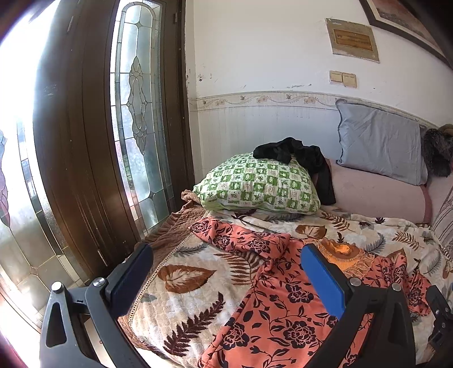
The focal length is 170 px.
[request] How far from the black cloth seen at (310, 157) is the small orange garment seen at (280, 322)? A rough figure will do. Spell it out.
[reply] Six hundred ninety millimetres.
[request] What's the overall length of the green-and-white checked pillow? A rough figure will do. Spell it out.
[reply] Four hundred eighty-two millimetres.
